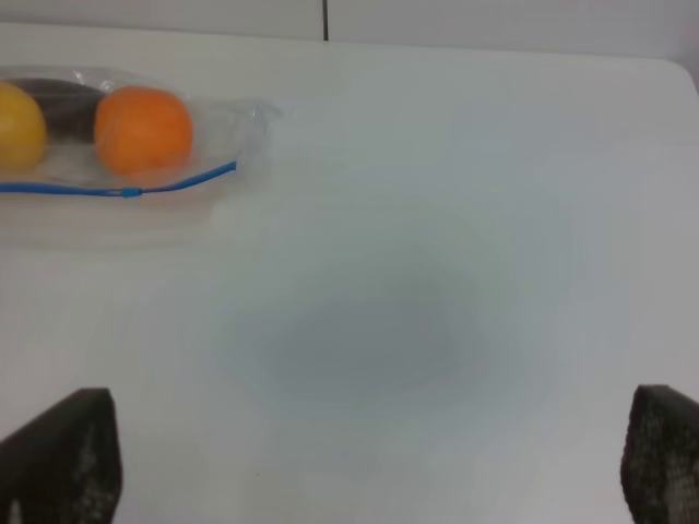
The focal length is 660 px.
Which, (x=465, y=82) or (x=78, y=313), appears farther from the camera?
(x=465, y=82)

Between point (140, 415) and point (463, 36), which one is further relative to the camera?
point (463, 36)

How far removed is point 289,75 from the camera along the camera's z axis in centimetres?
57.4

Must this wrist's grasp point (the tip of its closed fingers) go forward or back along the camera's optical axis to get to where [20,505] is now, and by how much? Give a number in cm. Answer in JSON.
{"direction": "back", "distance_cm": 3.1}

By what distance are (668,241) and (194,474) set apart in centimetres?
33.8

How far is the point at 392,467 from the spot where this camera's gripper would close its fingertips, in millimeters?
237

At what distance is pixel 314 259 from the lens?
437mm

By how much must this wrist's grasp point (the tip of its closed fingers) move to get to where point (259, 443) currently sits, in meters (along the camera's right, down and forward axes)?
(-0.051, 0.064, 0.233)

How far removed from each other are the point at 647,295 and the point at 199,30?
1.477 feet

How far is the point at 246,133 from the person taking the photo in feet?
1.72

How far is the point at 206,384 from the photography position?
376mm

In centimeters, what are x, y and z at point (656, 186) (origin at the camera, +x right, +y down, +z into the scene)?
(22.5, -5.8, 48.2)

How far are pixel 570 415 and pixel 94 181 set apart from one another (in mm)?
370

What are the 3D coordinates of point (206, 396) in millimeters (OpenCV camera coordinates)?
(-79, 73, 371)

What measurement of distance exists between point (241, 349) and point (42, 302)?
136 mm

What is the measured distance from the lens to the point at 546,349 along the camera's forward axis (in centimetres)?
39.0

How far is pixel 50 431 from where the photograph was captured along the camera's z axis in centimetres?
9.9

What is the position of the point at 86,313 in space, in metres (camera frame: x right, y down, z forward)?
(-0.162, 0.030, 0.412)

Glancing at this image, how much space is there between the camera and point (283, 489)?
1.104 ft

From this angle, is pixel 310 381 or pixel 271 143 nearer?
pixel 310 381

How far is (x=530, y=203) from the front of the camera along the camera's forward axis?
0.47 metres

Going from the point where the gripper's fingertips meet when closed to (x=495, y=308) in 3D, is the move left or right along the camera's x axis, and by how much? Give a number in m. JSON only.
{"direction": "right", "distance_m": 0.088}

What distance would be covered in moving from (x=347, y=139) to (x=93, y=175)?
0.20 metres

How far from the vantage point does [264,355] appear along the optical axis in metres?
0.39

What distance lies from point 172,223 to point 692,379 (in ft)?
1.13
